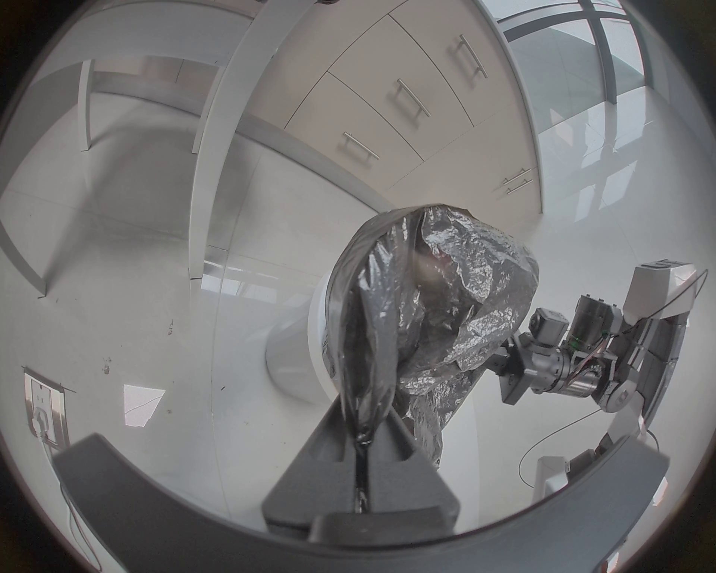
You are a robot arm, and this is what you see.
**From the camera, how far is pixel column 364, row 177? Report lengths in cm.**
Roughly 68.1 cm from the viewpoint.

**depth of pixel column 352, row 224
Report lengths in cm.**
Approximately 73.8 cm.

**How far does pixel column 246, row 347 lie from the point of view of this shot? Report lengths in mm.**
332 mm, roughly.

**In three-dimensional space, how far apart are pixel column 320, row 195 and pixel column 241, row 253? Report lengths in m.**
It's about 0.401 m.

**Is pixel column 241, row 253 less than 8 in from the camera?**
Nope.

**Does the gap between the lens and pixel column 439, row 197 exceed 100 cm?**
Nope.

